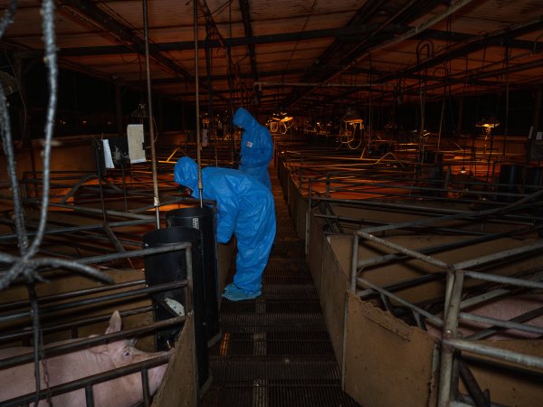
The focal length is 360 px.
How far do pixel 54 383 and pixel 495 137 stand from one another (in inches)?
738

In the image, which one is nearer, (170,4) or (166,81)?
(170,4)

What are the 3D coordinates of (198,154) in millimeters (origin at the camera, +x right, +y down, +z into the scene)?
(-725, -492, 3576)

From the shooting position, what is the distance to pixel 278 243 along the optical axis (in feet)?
22.6

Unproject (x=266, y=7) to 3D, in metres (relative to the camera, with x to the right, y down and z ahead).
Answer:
(-0.08, -3.13, 5.69)

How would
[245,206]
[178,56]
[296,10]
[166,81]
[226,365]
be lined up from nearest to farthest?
[226,365], [245,206], [296,10], [178,56], [166,81]

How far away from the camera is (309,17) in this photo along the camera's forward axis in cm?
651

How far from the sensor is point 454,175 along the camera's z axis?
1022cm

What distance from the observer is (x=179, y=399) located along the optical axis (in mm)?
2427

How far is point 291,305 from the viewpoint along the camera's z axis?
180 inches

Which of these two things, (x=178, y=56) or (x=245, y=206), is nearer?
(x=245, y=206)

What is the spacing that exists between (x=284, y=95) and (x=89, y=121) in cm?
1271

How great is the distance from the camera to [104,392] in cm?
276

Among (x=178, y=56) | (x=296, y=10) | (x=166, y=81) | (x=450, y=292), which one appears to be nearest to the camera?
(x=450, y=292)

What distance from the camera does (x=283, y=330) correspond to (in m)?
4.04

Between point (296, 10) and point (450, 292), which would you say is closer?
point (450, 292)

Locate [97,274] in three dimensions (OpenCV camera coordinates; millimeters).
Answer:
(-516, 211, 1073)

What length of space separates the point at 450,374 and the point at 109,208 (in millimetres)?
6971

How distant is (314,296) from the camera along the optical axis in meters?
4.80

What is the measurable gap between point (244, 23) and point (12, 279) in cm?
622

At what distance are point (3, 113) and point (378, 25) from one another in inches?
255

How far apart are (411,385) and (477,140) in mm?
19246

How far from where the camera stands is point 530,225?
5.04m
